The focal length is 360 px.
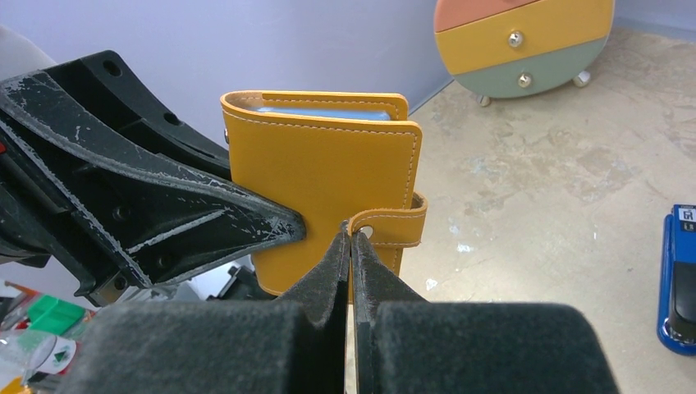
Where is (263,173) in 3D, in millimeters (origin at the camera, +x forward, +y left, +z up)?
(148, 38, 12)

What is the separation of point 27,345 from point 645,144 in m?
1.06

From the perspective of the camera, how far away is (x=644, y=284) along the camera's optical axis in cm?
37.9

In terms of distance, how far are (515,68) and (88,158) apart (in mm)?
575

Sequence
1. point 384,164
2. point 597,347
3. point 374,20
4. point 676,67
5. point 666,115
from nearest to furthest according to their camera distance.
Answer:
point 597,347, point 384,164, point 666,115, point 676,67, point 374,20

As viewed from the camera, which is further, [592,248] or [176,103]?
[176,103]

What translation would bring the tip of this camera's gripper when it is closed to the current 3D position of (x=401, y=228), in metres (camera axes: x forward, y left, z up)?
(0.001, -0.022, 0.004)

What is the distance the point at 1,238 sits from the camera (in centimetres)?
16.0

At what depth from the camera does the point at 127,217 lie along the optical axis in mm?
154

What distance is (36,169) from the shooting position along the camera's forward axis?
13.2cm

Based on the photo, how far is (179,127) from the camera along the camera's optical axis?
0.17 m

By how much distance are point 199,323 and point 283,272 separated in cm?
14.4

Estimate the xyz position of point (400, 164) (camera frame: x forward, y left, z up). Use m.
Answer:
(0.138, -0.017, 0.015)

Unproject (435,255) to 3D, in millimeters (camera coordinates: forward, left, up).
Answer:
(525, -119, -77)

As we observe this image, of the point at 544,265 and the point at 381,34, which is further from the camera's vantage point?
the point at 381,34

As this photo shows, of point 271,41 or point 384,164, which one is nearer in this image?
point 384,164

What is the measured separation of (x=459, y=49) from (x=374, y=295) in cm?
55.6

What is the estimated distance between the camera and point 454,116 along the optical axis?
2.207 ft

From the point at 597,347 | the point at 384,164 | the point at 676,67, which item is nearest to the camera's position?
the point at 597,347

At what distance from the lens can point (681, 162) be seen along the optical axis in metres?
0.43

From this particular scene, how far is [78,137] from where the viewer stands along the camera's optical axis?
13.0 cm

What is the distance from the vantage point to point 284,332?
0.111 ft

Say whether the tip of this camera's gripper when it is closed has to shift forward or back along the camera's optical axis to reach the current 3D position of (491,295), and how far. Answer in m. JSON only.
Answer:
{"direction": "forward", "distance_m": 0.303}

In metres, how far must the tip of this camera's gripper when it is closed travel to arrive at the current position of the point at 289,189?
0.03

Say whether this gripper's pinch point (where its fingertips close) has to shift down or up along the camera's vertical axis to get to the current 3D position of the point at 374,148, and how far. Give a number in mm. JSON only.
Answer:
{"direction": "up", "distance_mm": 36}

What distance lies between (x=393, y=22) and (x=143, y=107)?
623 millimetres

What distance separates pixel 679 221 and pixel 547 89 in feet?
0.95
